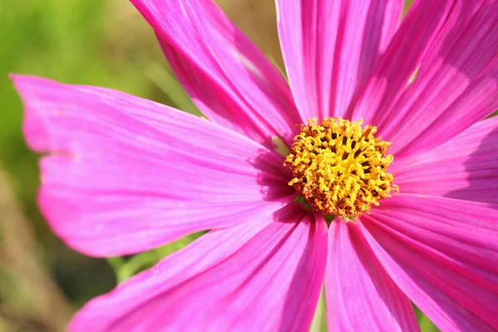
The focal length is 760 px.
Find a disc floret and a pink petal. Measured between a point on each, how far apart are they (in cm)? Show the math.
Disc floret: at (340, 167), depth ≈ 9.9 cm
Pink petal: at (140, 170), depth ≈ 8.1 cm
Offset across the image ≈ 2.3 cm
Depth offset = 9.9 - 8.1 = 1.8 cm
Distance = √(offset across the image² + depth offset²) = √(2.3² + 1.8²) = 2.9 cm
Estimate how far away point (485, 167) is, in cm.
10.2
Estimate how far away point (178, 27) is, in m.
0.092
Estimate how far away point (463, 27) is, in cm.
10.0
